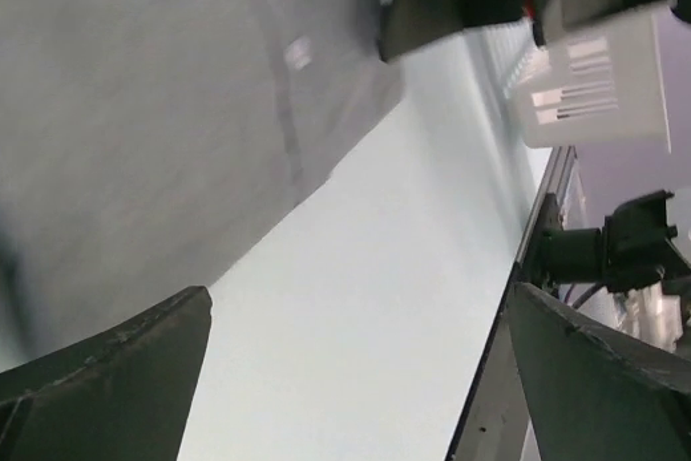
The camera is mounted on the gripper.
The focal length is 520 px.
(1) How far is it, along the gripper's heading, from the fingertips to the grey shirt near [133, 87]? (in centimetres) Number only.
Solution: 5.9
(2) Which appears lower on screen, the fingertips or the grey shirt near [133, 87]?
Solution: the fingertips
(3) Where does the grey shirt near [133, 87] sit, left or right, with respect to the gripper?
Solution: left
